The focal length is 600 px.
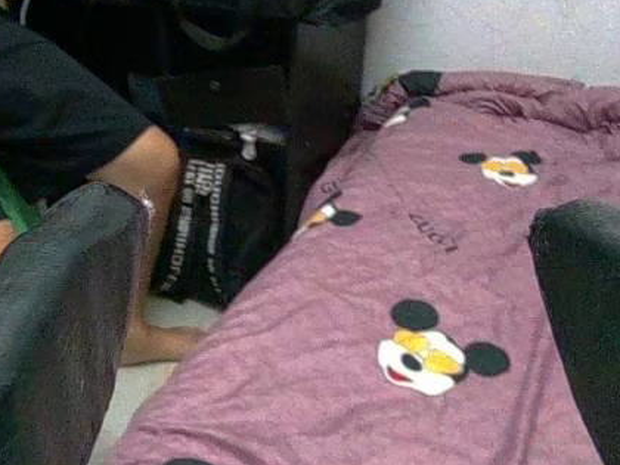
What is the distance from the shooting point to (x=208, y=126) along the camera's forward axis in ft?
3.73

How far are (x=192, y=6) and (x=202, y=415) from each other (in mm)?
684

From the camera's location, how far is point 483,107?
1153 millimetres

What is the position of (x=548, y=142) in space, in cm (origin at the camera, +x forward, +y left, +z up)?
(105.4, -41.5, 15.7)

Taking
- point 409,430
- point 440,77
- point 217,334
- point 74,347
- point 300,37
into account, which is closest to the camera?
point 74,347

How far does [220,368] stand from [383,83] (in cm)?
86.6

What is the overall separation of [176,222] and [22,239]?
1.15m

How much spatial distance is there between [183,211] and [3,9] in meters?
0.48

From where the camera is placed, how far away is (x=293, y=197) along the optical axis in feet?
3.84

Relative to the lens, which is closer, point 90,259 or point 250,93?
point 90,259

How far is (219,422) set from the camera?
0.55m

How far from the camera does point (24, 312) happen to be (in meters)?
0.06

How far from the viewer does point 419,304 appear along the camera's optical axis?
27.47 inches

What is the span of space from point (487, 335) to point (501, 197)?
31.1 cm

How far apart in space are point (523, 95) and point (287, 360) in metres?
0.78

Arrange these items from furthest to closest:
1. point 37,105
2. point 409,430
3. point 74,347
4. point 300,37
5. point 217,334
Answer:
point 300,37 → point 37,105 → point 217,334 → point 409,430 → point 74,347

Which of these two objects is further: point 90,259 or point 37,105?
point 37,105

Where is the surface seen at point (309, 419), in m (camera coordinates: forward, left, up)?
(0.552, 0.001, -0.167)

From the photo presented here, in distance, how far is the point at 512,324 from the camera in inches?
26.47

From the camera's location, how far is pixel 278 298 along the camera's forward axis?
27.59 inches

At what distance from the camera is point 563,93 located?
1111 mm

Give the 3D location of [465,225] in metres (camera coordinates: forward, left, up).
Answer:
(0.839, -0.214, 0.011)

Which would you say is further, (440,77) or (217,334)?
(440,77)
